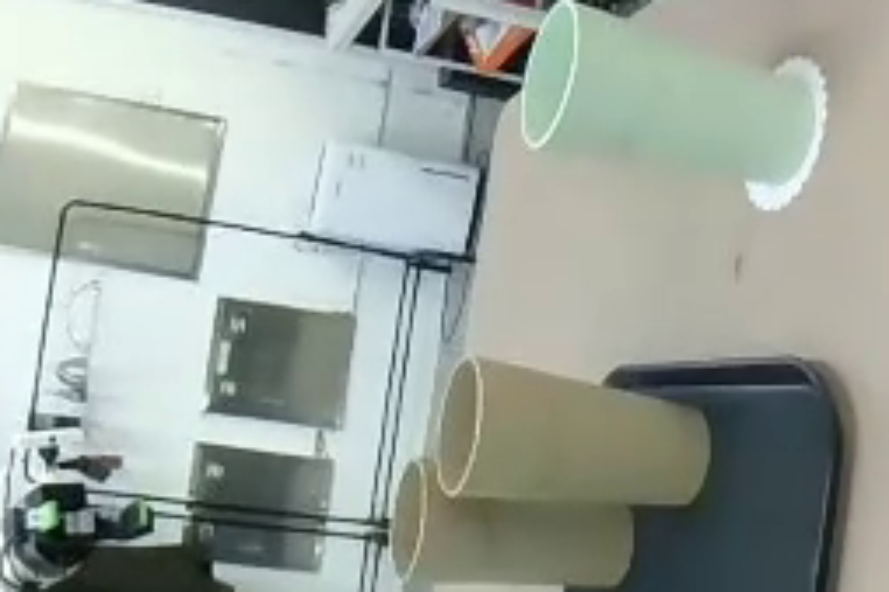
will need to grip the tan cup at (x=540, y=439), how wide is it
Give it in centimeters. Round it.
approx. 7 cm

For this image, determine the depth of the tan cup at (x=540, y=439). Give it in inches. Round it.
approx. 29 in

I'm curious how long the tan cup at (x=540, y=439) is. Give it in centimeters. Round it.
approx. 17 cm

